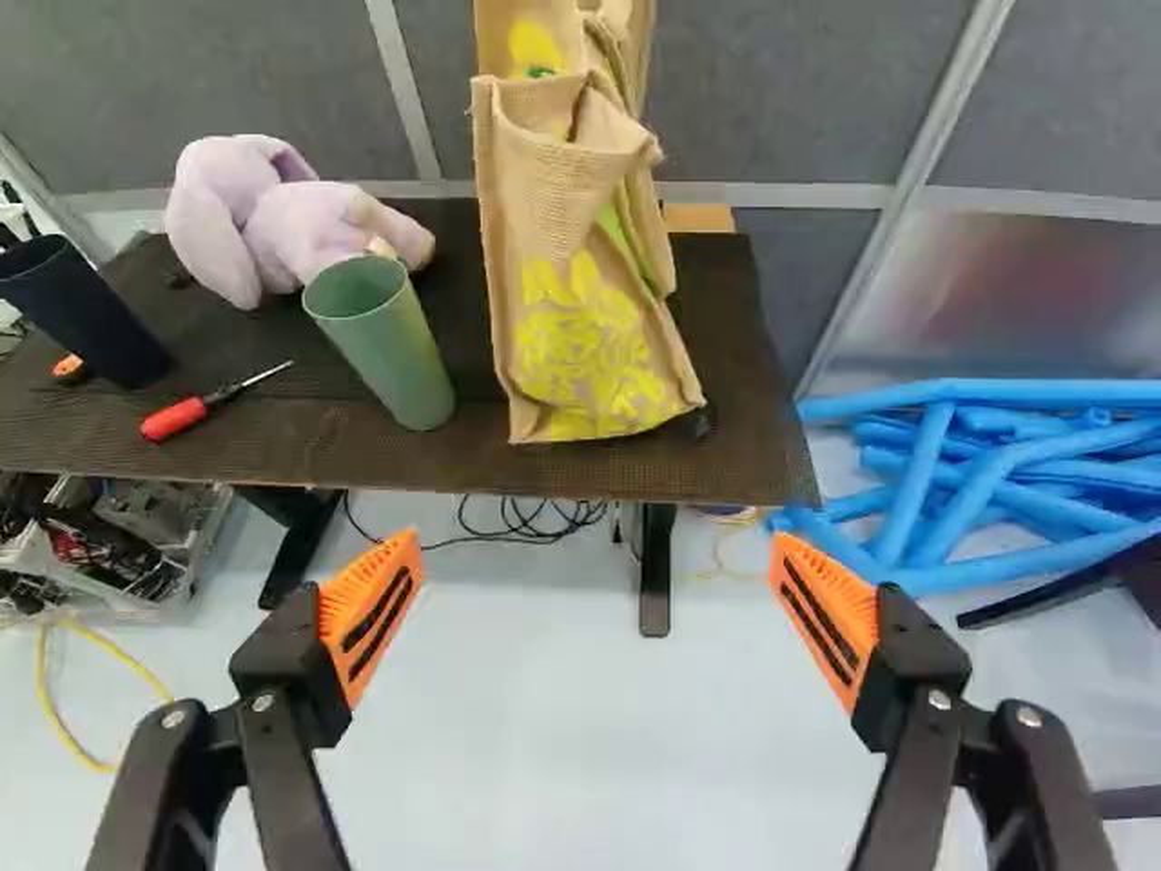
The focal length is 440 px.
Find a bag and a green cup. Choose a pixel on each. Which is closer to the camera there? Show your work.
Bag: pixel (592, 316), depth ≈ 30.2 cm
Green cup: pixel (380, 345), depth ≈ 38.0 cm
Depths: 30.2 < 38.0
Closer: bag
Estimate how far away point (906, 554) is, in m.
0.94
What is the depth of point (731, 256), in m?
0.68
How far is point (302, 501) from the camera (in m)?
1.03
